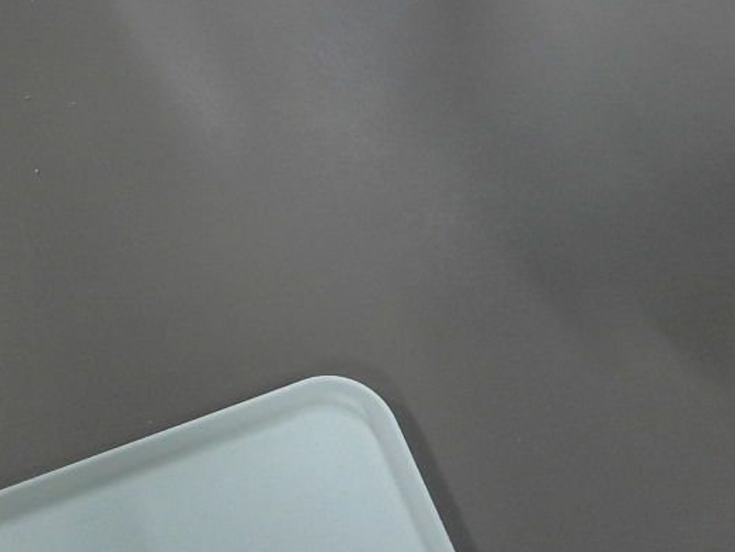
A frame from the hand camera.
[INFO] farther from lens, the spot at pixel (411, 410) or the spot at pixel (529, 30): the spot at pixel (529, 30)
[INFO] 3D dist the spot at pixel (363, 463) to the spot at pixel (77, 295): 17.1 cm
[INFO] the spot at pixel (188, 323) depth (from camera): 34.1 cm
